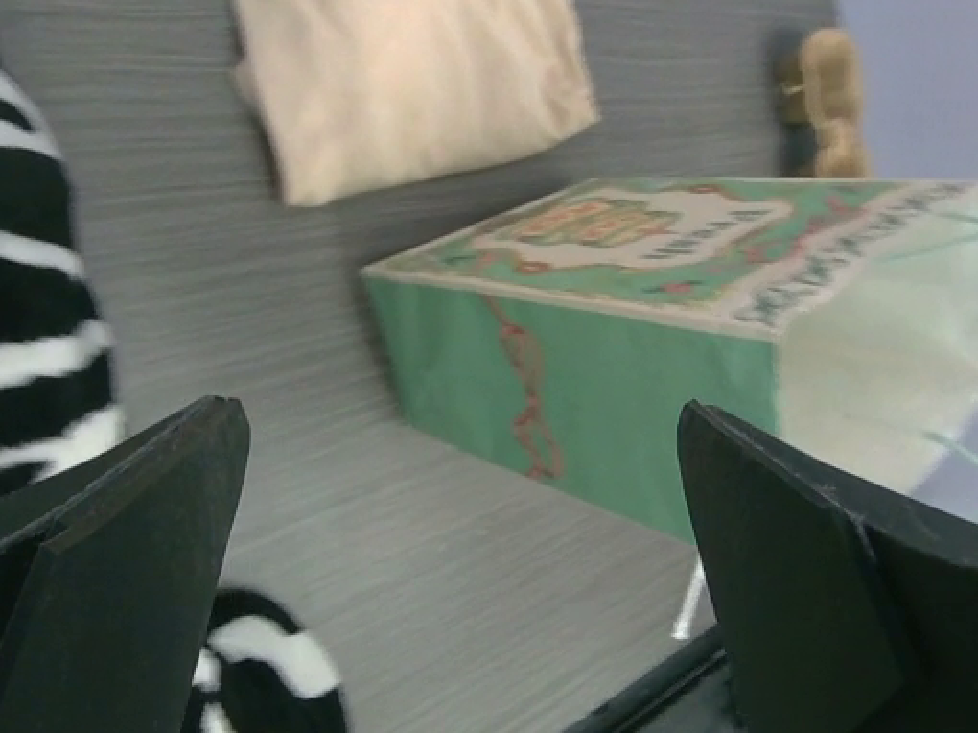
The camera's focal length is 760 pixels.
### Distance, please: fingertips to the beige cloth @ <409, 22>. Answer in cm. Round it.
approximately 37 cm

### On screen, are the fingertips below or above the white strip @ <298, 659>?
above

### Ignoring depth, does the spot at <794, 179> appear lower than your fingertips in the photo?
no

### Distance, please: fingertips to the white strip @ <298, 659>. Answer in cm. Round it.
approximately 33 cm

